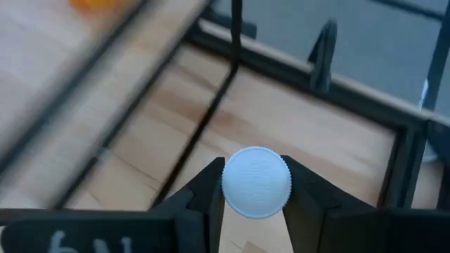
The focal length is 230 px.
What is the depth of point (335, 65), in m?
0.30
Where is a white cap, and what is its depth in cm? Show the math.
Pixel: (256, 173)
Opposite edges: (256, 147), (256, 218)
Span in the image = 218 - 147 = 71 px
True span ≈ 2.5 cm
Distance = focal length × true span / span in the image = 230 × 2.5 / 71 = 8.1 cm
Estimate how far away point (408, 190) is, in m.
0.23
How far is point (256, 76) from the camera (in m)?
0.30
